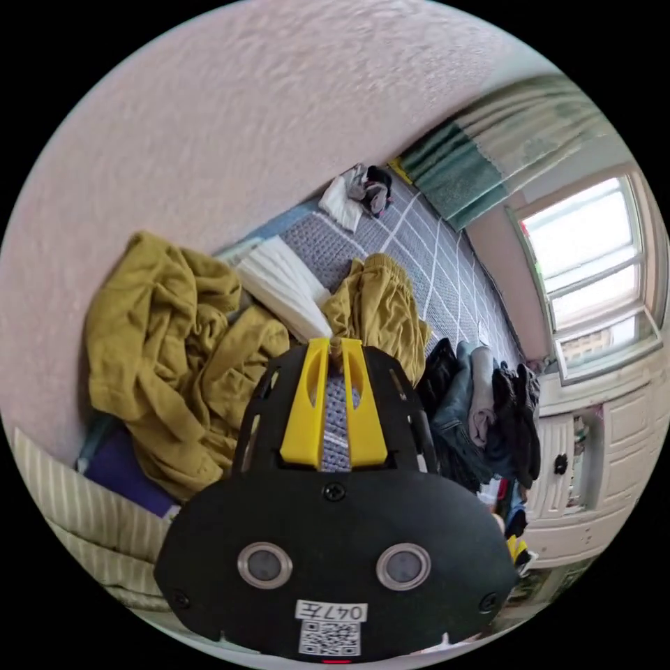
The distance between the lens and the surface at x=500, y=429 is 45.7 centimeters.
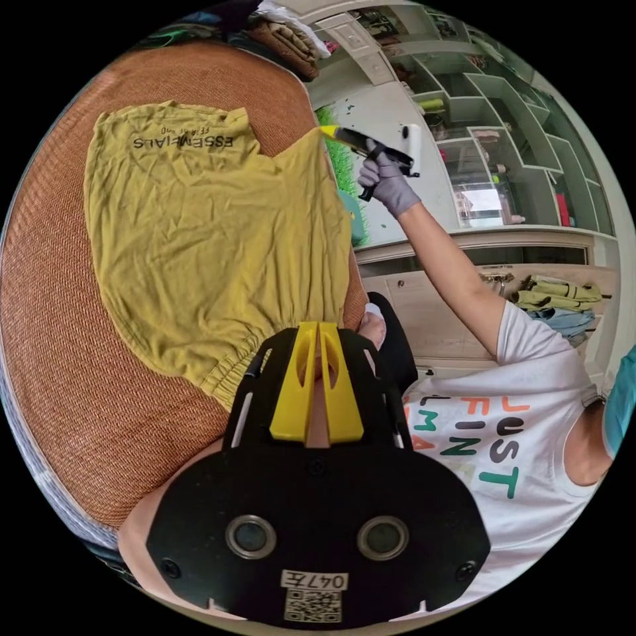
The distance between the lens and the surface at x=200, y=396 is 27.8 centimeters.
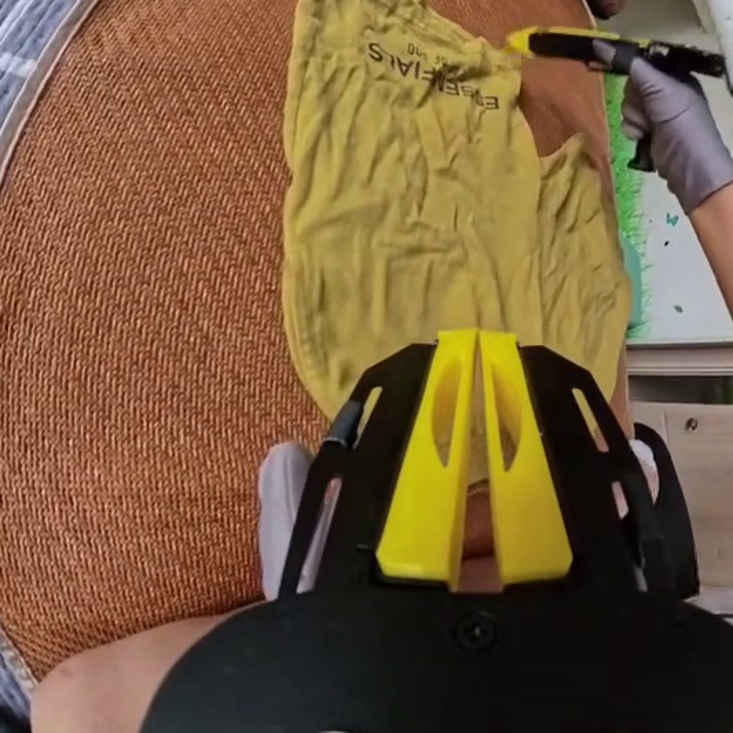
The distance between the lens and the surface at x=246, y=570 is 31.9 centimeters.
